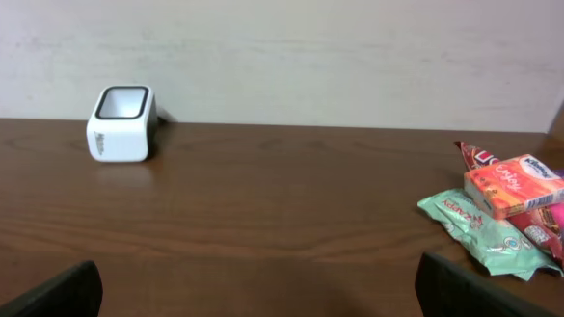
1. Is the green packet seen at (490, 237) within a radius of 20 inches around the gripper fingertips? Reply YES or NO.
YES.
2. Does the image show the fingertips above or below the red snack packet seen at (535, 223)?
Below.
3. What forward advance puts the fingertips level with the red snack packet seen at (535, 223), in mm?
188 millimetres.
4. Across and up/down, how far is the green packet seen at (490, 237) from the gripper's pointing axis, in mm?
Right: 240 millimetres; down: 120 millimetres.
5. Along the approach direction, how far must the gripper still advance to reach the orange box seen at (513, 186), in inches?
8.4 inches.
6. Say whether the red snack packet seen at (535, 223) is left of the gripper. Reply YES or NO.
NO.
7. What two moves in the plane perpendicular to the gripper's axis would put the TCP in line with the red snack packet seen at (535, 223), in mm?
Right: 278 millimetres; down: 102 millimetres.
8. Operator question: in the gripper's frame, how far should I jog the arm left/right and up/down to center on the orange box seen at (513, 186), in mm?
Right: 267 millimetres; down: 75 millimetres.
